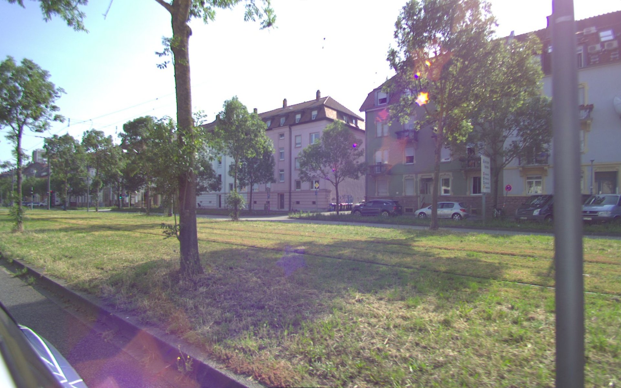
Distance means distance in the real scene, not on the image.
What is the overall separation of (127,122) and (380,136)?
86.0ft

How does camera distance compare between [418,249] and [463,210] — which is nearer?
[418,249]

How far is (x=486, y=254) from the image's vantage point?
763 centimetres

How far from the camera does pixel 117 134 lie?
27.6m

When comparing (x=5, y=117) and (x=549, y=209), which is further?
(x=549, y=209)

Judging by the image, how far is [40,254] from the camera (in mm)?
7716

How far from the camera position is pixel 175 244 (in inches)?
379

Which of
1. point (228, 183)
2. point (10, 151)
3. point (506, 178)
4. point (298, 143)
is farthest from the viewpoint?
point (228, 183)

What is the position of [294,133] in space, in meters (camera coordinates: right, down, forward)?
(-1.65, -8.31, 46.02)

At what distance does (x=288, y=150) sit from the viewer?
46444 mm

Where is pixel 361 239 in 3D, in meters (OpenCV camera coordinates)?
(1.93, 1.54, 11.10)

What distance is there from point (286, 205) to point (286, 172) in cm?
457

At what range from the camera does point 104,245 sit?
931cm

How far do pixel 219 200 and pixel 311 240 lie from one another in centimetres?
4942

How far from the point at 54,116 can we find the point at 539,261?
17313 millimetres

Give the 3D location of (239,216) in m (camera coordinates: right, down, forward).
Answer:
(-7.87, 2.76, 38.35)

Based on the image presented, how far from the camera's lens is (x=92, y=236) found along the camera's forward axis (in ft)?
39.5

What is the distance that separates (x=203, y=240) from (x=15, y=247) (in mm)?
5020

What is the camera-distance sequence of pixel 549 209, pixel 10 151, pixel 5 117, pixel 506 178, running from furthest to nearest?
1. pixel 506 178
2. pixel 549 209
3. pixel 10 151
4. pixel 5 117

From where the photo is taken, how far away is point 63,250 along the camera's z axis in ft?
27.3

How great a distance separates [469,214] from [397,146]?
13821 mm

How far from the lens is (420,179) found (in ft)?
114

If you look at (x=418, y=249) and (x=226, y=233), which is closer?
(x=418, y=249)
